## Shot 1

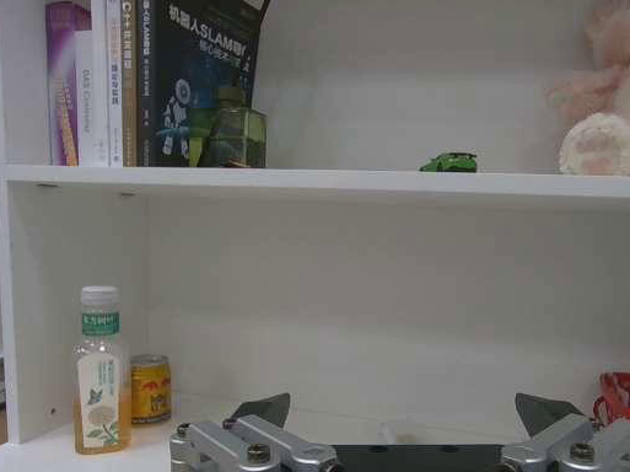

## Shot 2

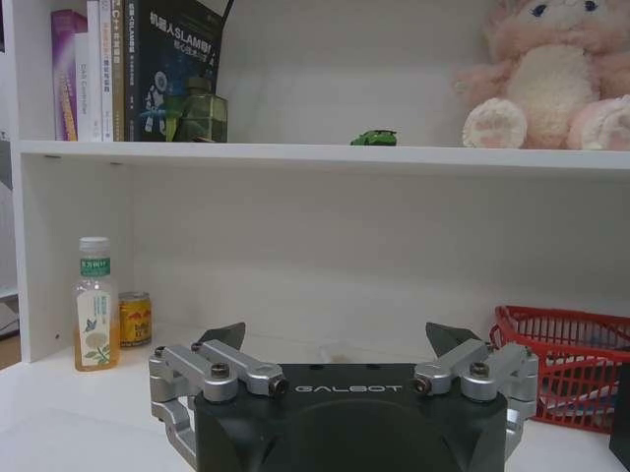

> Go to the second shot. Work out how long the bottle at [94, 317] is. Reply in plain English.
Probably 205 millimeters.
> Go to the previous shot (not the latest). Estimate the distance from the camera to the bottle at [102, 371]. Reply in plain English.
About 579 millimeters from the camera.
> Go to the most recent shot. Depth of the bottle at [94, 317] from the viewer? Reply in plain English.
It's roughly 582 millimeters from the lens.
